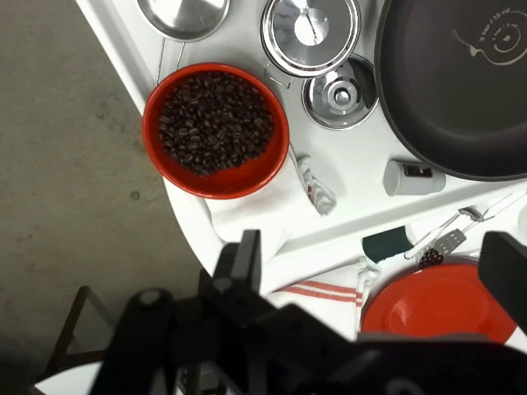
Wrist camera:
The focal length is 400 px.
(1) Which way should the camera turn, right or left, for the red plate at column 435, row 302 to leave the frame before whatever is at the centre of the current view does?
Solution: left
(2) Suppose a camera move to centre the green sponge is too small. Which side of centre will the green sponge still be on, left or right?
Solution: right
